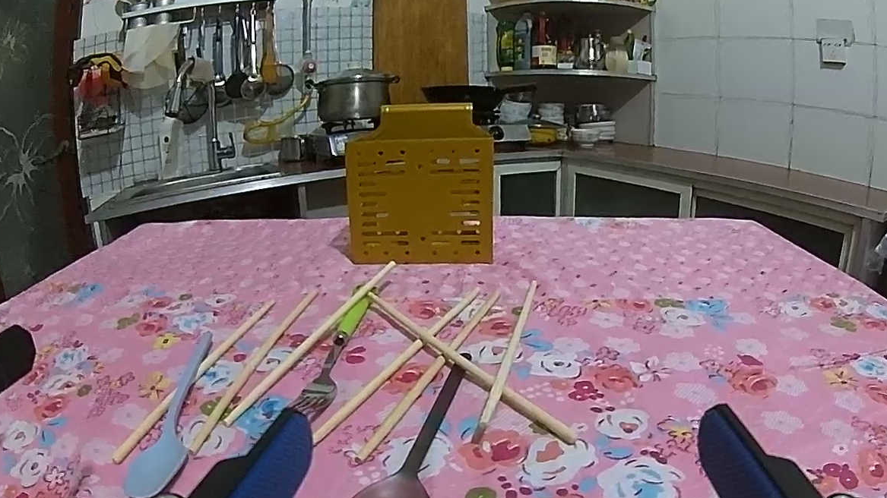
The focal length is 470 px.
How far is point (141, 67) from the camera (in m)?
1.081
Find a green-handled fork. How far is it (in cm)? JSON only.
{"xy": [350, 323], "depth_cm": 33.9}
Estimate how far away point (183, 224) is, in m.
0.634
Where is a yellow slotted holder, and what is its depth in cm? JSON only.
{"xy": [419, 187], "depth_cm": 46.4}
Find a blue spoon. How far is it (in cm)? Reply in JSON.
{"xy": [158, 469], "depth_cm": 17.3}
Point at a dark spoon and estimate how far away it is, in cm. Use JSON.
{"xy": [403, 487], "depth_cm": 18.8}
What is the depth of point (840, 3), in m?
1.087
